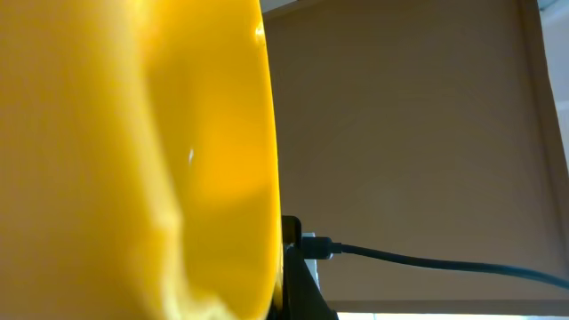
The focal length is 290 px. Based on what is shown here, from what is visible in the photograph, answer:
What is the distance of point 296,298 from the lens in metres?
0.062

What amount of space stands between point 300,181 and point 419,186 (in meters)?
0.310

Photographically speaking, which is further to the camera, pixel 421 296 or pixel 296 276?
pixel 421 296

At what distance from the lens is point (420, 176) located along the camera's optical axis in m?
0.728

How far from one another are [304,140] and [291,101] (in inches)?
4.58

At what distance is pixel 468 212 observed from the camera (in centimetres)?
69.4

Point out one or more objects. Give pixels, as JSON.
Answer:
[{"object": "scoop", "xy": [133, 160]}]

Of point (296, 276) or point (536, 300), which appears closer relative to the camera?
point (296, 276)

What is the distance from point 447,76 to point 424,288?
53.6cm

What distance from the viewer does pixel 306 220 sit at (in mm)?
805

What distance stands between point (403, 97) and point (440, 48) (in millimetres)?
149

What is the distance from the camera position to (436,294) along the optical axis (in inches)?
28.22

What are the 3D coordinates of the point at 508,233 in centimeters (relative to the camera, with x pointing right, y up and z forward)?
(52.3, -17.0, 66.6)

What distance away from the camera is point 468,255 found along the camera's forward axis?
69.1cm

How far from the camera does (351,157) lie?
77.7cm

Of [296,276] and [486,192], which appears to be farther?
[486,192]

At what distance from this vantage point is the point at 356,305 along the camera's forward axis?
0.774 metres

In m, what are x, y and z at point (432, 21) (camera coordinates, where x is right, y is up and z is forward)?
(0.375, 0.352, 0.727)
